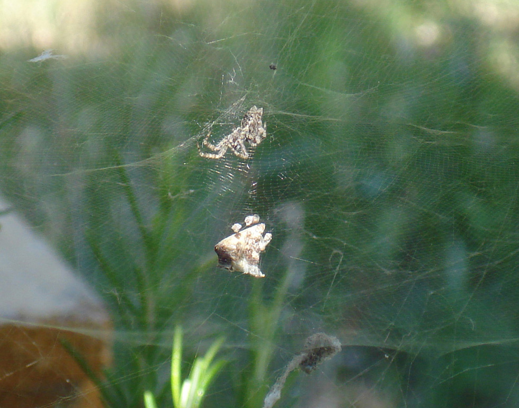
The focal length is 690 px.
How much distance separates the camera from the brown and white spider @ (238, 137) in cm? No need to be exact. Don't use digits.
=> Fifteen centimetres
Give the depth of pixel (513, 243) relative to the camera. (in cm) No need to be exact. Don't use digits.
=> Sixteen centimetres
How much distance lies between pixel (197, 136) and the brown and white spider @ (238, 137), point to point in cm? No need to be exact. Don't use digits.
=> One centimetre
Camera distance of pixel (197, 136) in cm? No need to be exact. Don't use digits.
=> Fifteen centimetres
